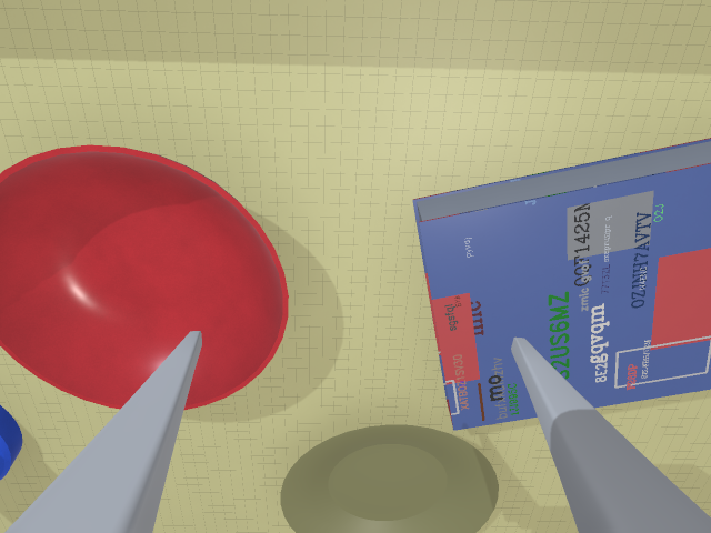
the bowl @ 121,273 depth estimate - 324 millimetres
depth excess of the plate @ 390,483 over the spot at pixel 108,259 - 113 millimetres
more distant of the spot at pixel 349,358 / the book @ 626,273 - the spot at pixel 349,358
